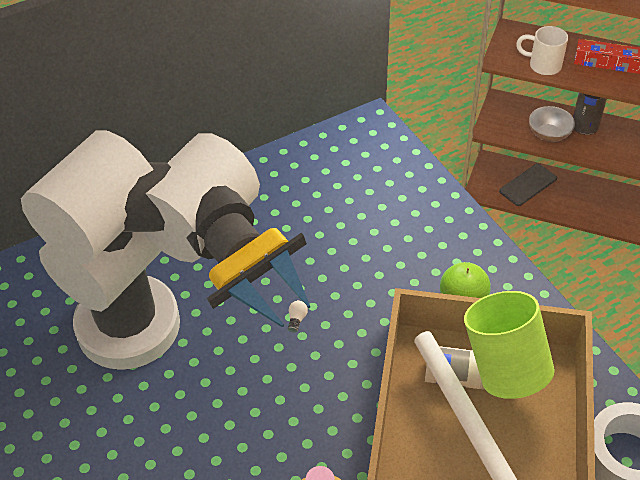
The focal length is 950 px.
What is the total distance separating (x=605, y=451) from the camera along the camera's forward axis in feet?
3.78

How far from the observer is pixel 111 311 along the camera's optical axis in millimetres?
1244

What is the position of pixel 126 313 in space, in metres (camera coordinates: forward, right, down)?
(1.254, -0.255, 0.097)

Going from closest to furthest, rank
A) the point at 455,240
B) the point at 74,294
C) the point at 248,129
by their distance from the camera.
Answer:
1. the point at 74,294
2. the point at 455,240
3. the point at 248,129

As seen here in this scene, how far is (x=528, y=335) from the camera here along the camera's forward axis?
1123 mm

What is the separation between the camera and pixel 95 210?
42.34 inches

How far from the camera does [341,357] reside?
1305mm

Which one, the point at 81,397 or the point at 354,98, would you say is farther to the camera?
the point at 354,98

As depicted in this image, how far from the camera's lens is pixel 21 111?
4.223ft

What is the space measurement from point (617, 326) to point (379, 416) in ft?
3.96

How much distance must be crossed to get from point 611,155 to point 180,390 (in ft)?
4.46

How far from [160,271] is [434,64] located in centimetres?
161.6

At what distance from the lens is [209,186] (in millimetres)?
1125

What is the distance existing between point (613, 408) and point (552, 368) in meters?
0.10

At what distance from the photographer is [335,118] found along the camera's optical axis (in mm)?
1612

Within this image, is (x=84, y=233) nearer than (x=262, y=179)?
Yes

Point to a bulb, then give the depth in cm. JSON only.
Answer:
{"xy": [296, 315], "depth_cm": 104.0}

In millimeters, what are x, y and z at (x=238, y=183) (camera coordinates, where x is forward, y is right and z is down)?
(1152, -98, -68)
